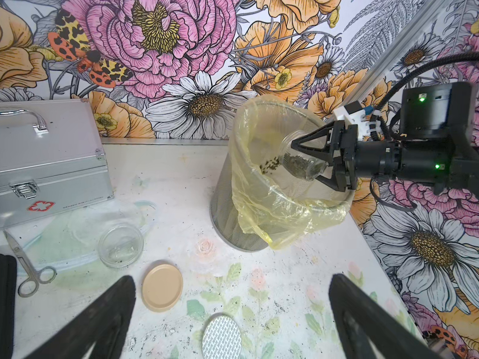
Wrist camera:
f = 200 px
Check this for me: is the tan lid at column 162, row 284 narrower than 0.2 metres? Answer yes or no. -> Yes.
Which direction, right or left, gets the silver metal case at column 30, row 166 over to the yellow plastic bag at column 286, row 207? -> Right.
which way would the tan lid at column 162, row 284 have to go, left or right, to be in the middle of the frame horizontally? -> Right.
